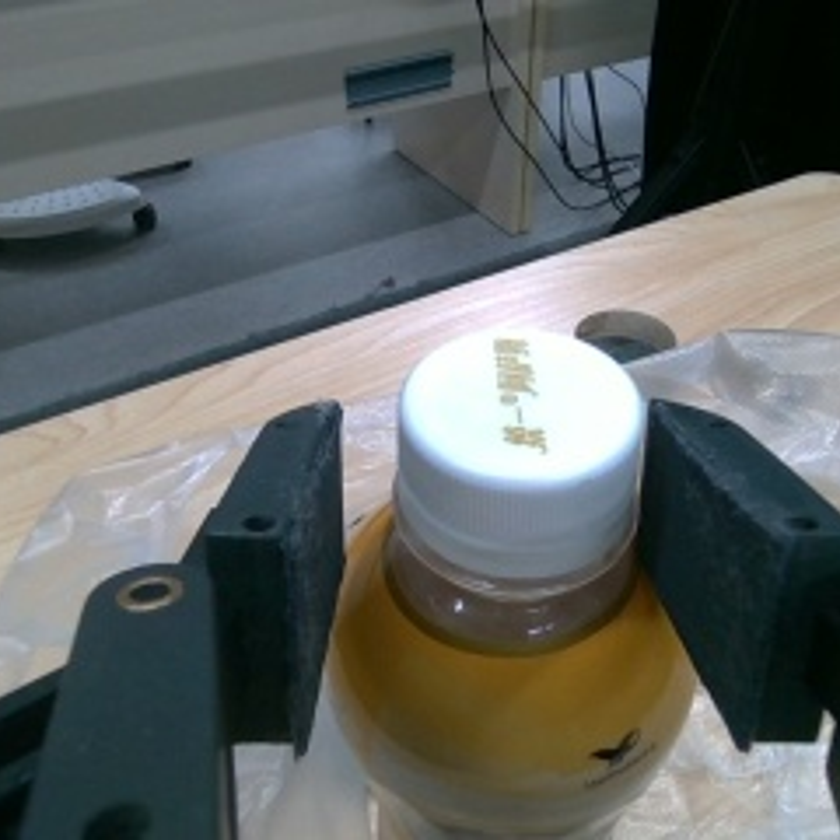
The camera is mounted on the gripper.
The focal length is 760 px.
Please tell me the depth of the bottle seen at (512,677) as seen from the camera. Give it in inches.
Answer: Close to 3.3 in.
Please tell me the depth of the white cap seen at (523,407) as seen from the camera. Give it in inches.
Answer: Close to 3.1 in.
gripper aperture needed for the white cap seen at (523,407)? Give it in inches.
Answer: I'd put it at 1.0 in.
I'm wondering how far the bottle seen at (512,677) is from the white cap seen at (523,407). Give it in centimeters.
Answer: Around 3.0 cm, point to point.
